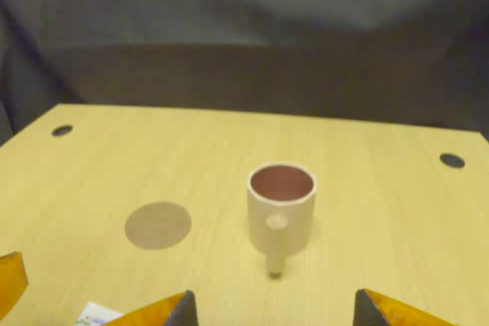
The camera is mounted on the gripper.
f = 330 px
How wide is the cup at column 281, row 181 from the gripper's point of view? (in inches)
2.7
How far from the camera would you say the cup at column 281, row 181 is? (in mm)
400
